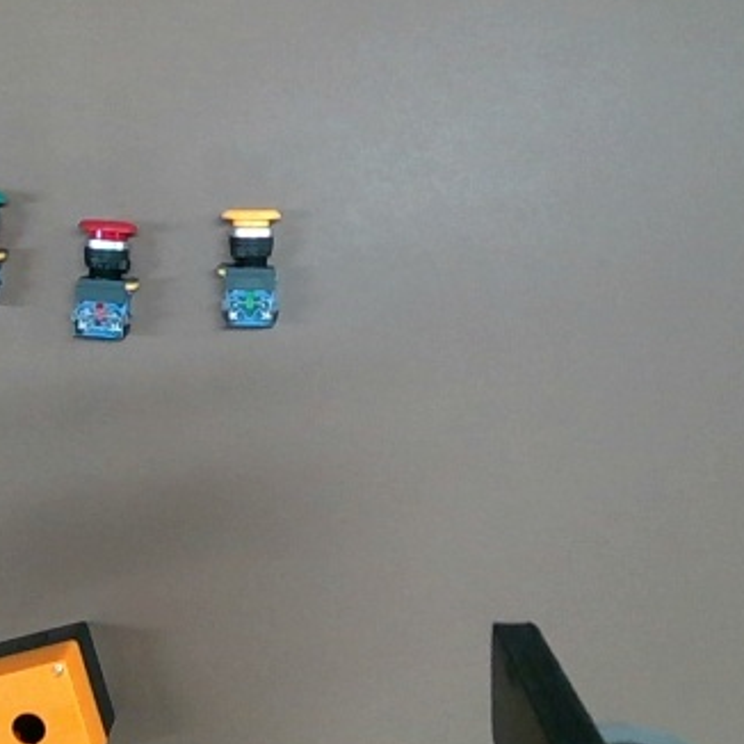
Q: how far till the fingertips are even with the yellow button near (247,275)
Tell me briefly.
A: Approx. 16.5 in.
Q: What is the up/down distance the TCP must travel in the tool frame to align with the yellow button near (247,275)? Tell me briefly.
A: Around 1.6 in up, I think.
